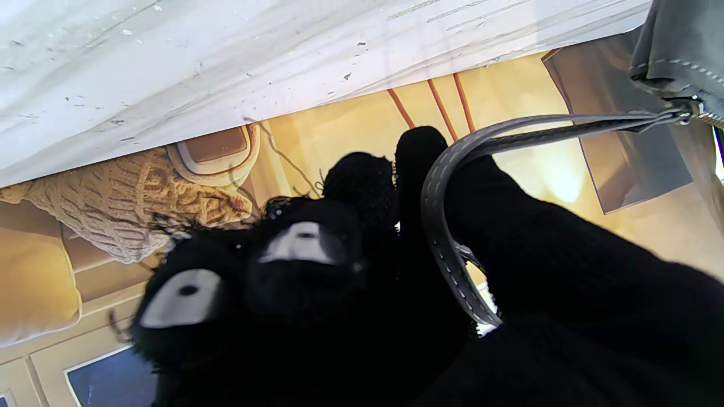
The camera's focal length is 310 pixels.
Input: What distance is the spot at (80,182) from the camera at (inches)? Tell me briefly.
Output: The spot at (80,182) appears at a camera distance of 16.8 inches.
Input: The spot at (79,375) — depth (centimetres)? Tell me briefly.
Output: The spot at (79,375) sits 39.8 centimetres from the camera.
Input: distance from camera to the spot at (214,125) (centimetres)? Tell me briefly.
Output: Seen from the camera, the spot at (214,125) lies at a depth of 44.6 centimetres.
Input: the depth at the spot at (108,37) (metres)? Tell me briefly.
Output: The estimated depth of the spot at (108,37) from the camera is 0.199 metres.
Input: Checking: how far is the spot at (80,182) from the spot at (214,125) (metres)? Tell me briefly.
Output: As the crow flies, the spot at (80,182) to the spot at (214,125) is 0.200 metres.
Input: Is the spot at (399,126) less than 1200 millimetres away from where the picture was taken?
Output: Yep.
